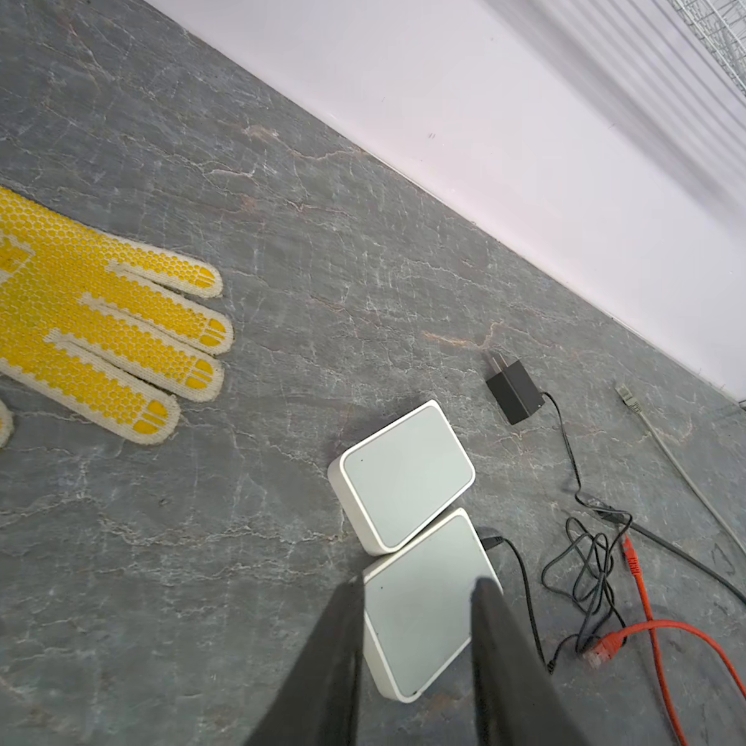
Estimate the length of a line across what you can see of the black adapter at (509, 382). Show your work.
True size ≈ 7.6 cm
Opposite edges: (491, 353), (530, 415)
Apparent size = √((530 - 491)² + (415 - 353)²) = 73 px
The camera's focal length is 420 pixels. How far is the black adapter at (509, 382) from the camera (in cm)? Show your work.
Depth = focal length × true size / apparent size = 420 × 7.6 / 73 = 43.7 cm
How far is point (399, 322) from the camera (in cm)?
39.1
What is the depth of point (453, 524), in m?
0.31
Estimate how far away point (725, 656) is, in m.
0.42
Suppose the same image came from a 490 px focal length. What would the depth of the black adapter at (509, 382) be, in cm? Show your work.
Depth = focal length × true size / apparent size = 490 × 7.6 / 73 = 51.0 cm
